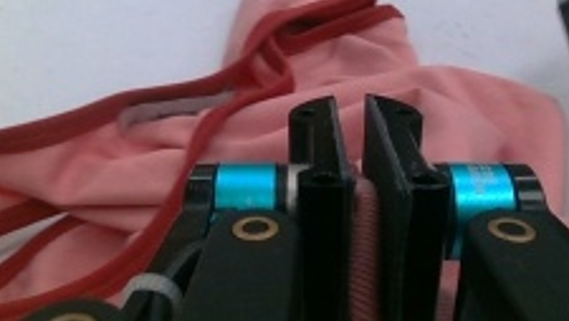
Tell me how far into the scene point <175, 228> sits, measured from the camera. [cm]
8.4

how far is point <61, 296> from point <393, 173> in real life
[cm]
13.9

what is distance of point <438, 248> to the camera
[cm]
8.4

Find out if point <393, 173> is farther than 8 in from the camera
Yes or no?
no

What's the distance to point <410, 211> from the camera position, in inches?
3.2

